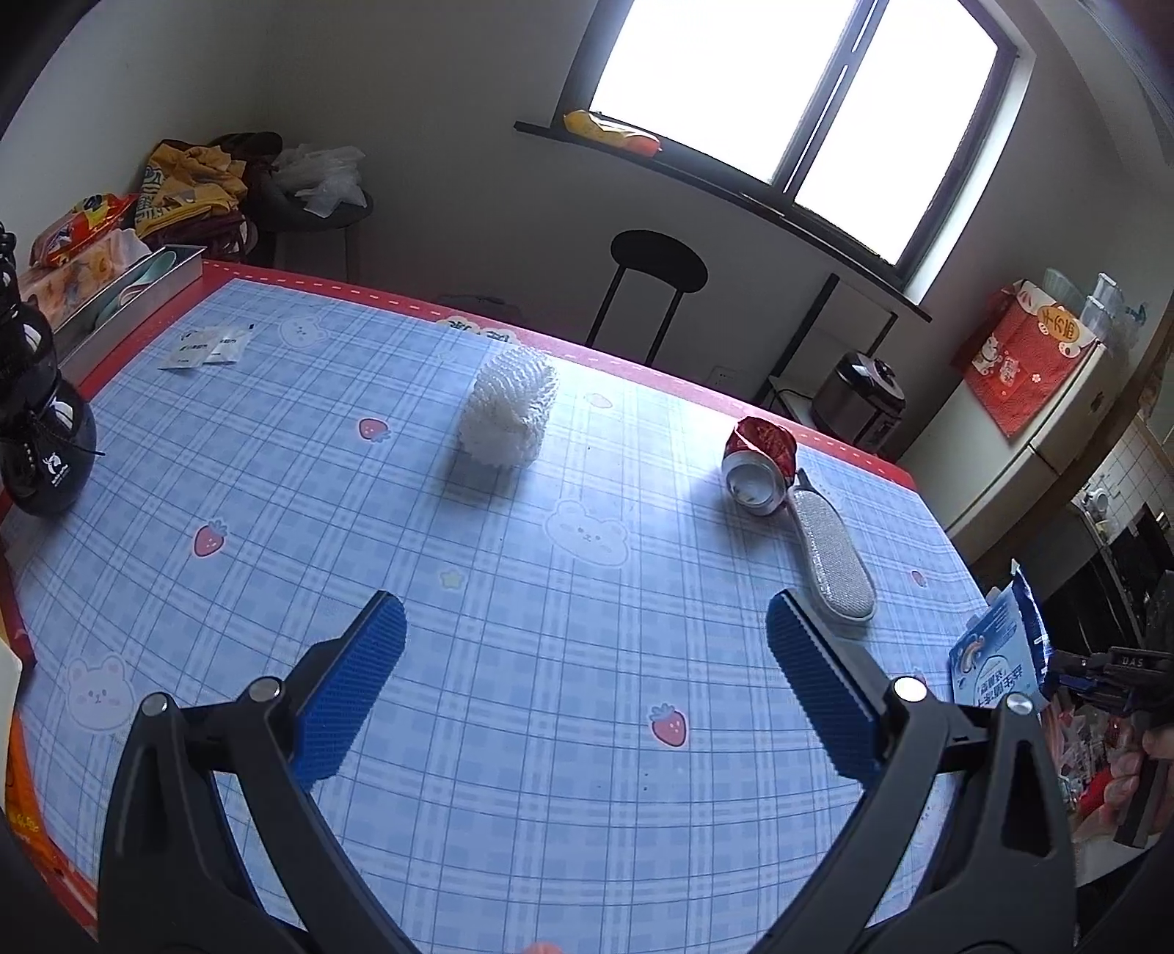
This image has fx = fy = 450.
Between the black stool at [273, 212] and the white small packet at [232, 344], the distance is 57.3 cm.
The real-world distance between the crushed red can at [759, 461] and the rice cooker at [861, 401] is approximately 101.3 cm.
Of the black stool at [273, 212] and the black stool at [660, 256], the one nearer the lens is the black stool at [273, 212].
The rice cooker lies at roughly 113.4 cm from the camera.
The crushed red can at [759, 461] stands 5.8 cm high.
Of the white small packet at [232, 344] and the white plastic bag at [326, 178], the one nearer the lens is the white small packet.
